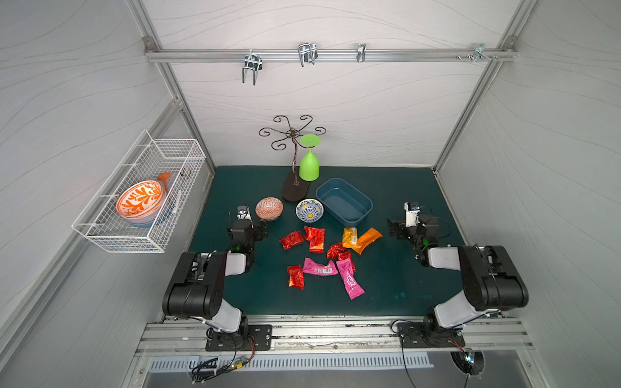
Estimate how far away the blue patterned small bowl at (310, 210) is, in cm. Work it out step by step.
Physical size ~ 12.8 cm
Edge pixels: (295, 210), (324, 210)
Size in the image = 324 - 295 = 29 px
Focal length ~ 240 px
Depth = focal length * physical size / size in the image = 240 * 12.8 / 29 = 105.9 cm
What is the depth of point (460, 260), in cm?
53.1
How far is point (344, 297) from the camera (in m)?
0.834
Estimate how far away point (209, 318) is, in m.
0.473
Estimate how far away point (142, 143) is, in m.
0.759
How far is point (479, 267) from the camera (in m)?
0.487
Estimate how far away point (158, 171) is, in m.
0.786
